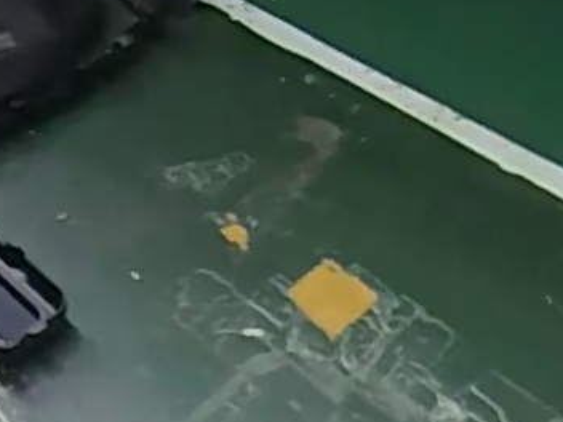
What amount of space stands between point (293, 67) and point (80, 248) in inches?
8.53

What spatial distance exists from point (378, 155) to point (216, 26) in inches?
7.16

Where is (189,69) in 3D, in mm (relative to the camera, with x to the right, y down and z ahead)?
(-68, -105, 683)

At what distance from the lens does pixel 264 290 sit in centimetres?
57.0

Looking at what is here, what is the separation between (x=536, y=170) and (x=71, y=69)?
0.35 metres

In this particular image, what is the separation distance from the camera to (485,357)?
1.726 ft

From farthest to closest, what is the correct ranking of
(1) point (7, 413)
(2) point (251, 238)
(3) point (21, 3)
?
(3) point (21, 3)
(2) point (251, 238)
(1) point (7, 413)

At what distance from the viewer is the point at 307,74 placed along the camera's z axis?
27.16 inches

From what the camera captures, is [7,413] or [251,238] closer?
[7,413]

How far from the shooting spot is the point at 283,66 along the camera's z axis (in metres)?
0.69

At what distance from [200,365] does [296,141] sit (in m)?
0.19

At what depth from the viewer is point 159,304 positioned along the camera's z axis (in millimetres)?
559

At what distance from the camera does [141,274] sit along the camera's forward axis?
0.58 metres

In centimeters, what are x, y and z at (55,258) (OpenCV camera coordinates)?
(-14.1, 2.9, 57.9)

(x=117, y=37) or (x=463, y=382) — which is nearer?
(x=463, y=382)

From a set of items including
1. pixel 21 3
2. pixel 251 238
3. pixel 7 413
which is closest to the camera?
pixel 7 413

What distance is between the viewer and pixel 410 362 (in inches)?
20.96

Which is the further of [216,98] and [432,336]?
[216,98]

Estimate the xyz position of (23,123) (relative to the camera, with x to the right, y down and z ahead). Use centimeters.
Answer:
(-18.1, -6.1, 65.0)

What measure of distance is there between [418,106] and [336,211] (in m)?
0.13

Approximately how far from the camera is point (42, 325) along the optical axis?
20.88 inches

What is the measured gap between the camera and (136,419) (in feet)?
1.66

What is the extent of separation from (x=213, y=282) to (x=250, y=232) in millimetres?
43
